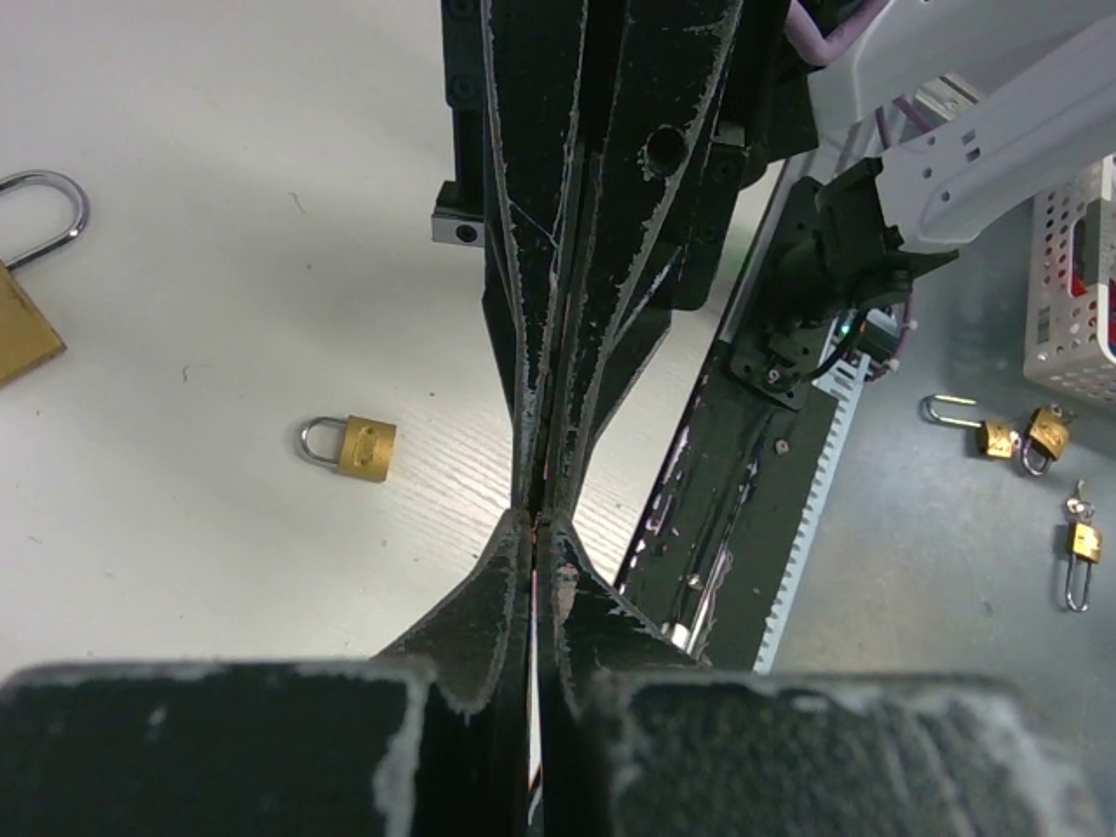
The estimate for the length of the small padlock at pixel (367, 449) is 2.3 inches.
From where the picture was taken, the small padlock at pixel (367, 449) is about 18.6 inches away.
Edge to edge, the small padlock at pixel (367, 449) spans 1.4 inches.
